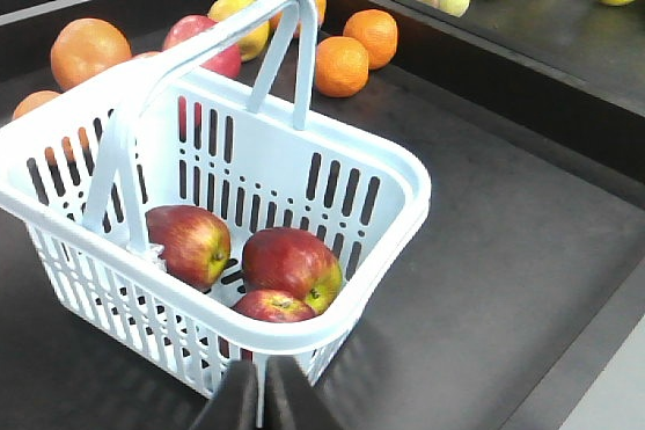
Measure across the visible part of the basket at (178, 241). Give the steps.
Real size ≈ 25.6 cm
Edge pixels: (74, 312), (349, 126)
Size in pixels = √((349 - 74)² + (312 - 126)²) = 332 px
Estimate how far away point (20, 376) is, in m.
0.435
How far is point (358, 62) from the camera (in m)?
0.693
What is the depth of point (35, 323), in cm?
46.9
